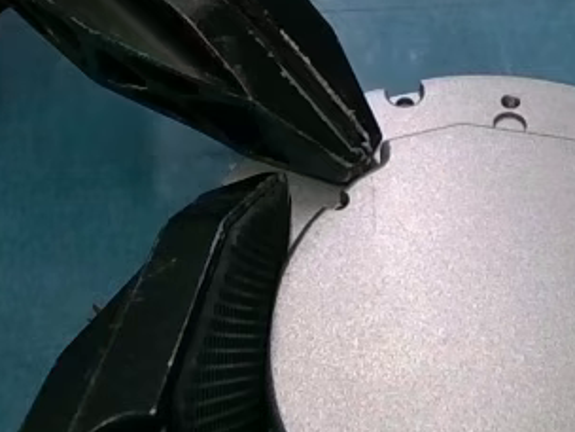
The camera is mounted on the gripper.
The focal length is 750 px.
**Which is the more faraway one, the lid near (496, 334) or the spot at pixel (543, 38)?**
spot at pixel (543, 38)

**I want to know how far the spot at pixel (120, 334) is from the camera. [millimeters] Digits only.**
71

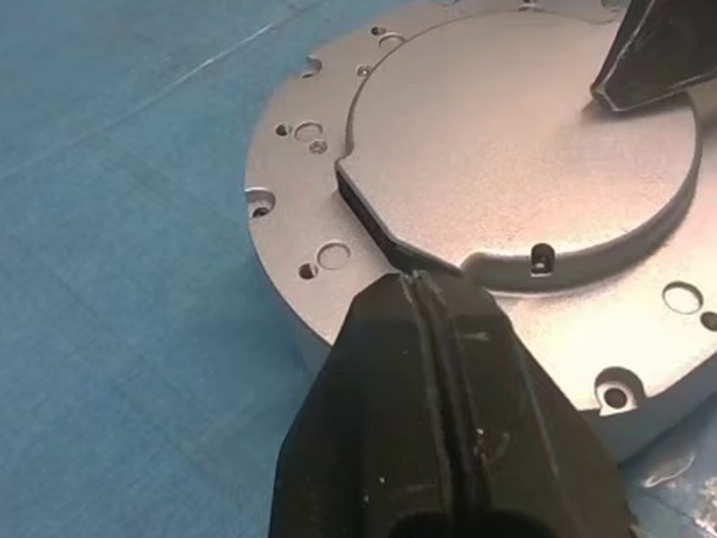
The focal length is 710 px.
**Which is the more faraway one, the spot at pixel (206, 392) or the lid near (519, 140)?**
spot at pixel (206, 392)

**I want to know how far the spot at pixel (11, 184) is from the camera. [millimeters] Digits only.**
196

